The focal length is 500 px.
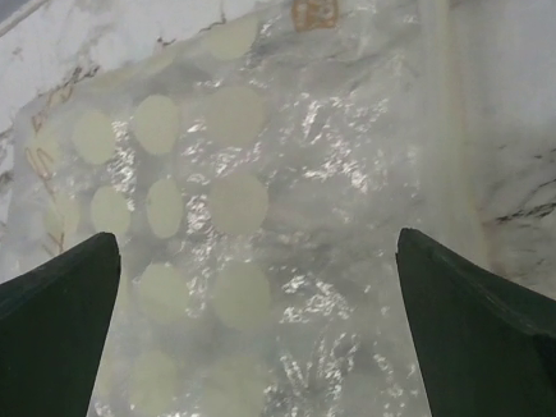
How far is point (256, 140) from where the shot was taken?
0.781ft

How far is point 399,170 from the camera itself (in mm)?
238

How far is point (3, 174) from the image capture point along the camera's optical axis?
42.7 centimetres

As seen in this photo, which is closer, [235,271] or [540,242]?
[540,242]

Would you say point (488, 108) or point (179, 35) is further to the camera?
point (179, 35)

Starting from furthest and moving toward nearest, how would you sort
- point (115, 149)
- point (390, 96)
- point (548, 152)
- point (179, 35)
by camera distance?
1. point (179, 35)
2. point (115, 149)
3. point (390, 96)
4. point (548, 152)

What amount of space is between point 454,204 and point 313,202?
0.07 m

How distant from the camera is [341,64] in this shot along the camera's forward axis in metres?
0.25

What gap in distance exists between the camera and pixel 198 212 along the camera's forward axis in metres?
0.24

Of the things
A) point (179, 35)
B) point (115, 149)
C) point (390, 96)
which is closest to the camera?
point (390, 96)

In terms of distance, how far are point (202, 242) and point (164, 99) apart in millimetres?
72

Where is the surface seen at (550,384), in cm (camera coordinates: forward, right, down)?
(6.8, 3.6, 2.3)

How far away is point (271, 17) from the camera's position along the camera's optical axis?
8.86 inches

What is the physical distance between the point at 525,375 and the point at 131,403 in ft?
0.72

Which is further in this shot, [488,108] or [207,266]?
[207,266]

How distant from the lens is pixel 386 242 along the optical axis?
0.801 ft

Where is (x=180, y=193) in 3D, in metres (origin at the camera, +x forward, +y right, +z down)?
(0.244, -0.047, -0.007)

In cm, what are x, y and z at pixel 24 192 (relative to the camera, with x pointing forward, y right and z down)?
(30.2, -15.4, -1.0)

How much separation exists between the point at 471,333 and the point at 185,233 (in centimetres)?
17.0

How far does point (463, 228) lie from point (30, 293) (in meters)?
0.18

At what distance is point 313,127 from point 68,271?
16.7cm

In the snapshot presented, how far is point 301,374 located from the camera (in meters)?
0.25

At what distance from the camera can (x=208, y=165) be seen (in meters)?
0.24
